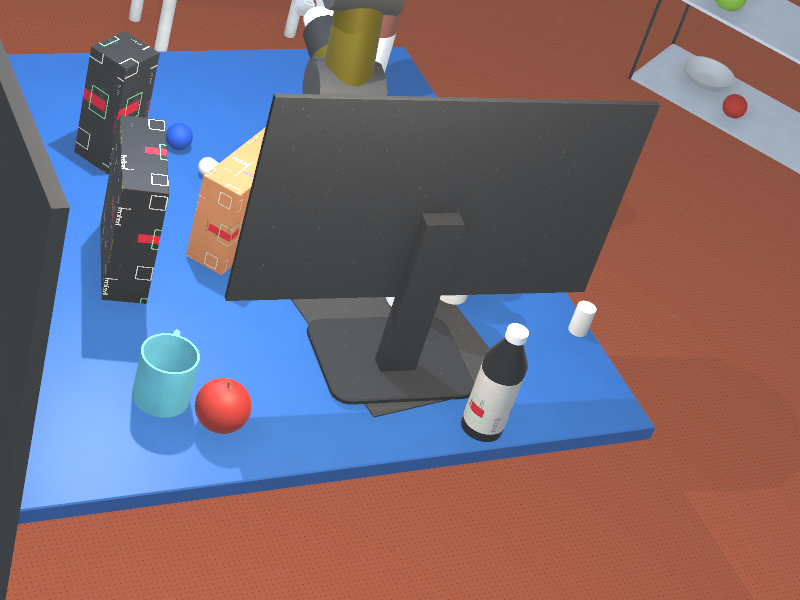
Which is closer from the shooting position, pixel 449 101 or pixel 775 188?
pixel 449 101

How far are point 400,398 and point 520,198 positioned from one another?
331mm

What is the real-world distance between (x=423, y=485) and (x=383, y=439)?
892 millimetres

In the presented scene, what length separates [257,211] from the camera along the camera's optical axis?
2.339 meters

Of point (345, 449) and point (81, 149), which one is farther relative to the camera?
point (81, 149)

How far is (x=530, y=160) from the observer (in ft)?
7.961

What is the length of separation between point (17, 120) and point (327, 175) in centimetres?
45.9

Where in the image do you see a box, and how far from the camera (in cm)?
(114, 94), 270.4 cm

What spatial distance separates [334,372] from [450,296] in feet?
0.897

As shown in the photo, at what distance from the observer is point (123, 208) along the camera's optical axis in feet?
8.093

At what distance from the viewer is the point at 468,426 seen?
253.7 cm

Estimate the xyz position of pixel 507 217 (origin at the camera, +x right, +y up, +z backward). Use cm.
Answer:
(14.7, 11.3, -248.7)

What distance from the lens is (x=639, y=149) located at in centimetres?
247.6

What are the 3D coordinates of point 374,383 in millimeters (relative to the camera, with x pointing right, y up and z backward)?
(-36, -118, -2558)

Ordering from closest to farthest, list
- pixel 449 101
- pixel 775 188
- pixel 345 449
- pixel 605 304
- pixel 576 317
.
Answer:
1. pixel 449 101
2. pixel 345 449
3. pixel 576 317
4. pixel 605 304
5. pixel 775 188

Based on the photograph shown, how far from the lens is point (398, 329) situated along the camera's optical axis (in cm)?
253.3

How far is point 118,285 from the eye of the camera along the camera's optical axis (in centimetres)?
255.6

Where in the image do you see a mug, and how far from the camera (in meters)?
(165, 375), 2.374 meters

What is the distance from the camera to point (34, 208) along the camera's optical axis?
198.0cm
